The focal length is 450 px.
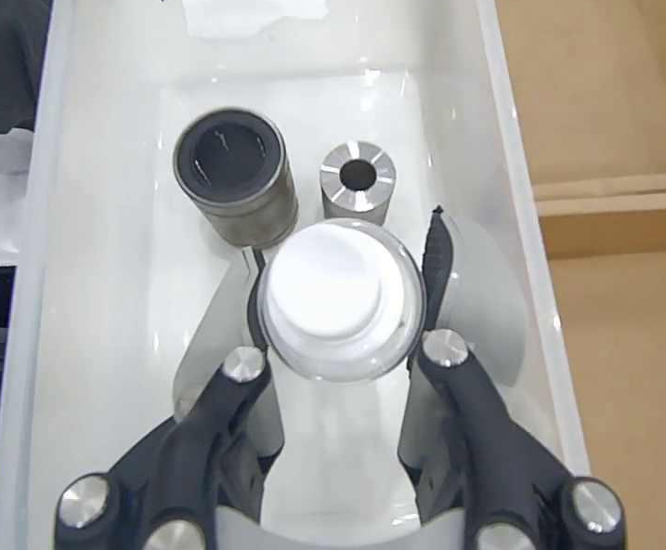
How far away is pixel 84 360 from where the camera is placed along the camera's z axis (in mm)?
213

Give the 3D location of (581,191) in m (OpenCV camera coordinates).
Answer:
(0.115, -0.038, 0.195)

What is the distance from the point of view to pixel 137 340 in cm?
25.2

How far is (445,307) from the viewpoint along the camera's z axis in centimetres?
10.1

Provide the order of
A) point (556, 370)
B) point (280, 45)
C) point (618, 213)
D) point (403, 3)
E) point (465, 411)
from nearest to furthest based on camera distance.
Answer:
point (465, 411), point (556, 370), point (618, 213), point (403, 3), point (280, 45)

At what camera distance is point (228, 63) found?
0.279 metres

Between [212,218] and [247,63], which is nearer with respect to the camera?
[212,218]

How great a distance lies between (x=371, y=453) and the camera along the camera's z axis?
0.790ft

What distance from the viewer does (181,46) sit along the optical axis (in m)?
0.263

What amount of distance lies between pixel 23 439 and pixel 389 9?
0.265 meters

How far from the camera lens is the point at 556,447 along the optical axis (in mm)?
148

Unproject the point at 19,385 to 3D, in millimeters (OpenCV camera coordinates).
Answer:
(-111, 39, 162)

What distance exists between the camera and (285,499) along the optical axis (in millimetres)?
237

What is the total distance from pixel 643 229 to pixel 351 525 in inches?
8.49

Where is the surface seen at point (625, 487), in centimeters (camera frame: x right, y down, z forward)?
(15.5, 11.4, 22.6)

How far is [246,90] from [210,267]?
0.120m

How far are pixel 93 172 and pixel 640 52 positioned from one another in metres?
0.360

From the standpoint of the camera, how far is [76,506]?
7.2cm

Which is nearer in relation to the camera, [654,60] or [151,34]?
[151,34]

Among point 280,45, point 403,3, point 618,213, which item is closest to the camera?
point 618,213

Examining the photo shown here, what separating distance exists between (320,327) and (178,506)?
42mm

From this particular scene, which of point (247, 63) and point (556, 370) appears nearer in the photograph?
point (556, 370)

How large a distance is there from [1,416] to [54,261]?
0.059m
